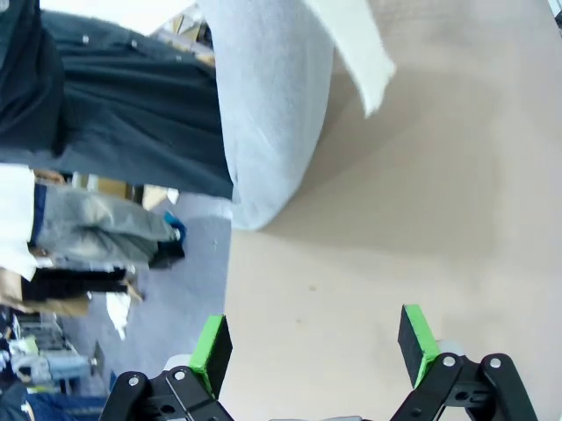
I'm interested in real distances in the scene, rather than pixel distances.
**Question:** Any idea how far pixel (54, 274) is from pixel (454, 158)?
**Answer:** Approximately 239.0 cm.

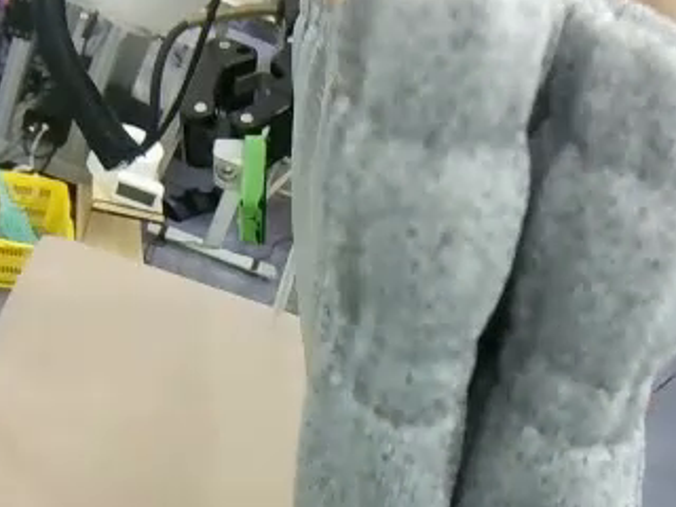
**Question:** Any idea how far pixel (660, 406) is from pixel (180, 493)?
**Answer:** Approximately 286.5 cm.

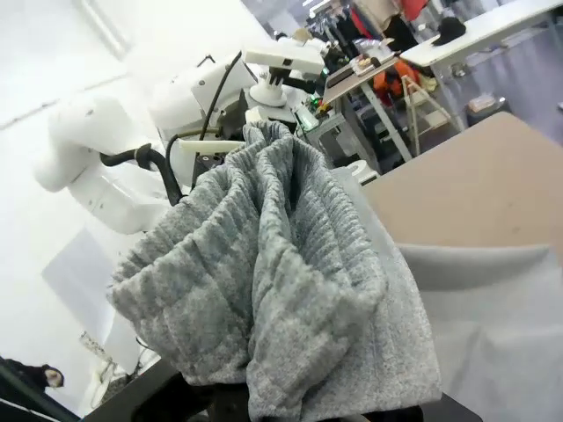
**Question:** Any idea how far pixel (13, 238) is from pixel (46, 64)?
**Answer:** Approximately 199.2 cm.

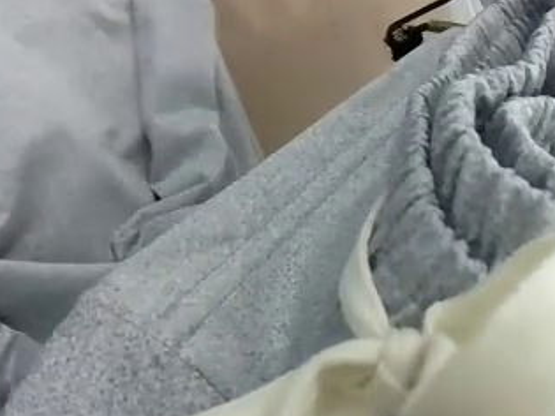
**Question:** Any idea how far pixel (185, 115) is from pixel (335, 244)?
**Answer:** Approximately 23.1 cm.

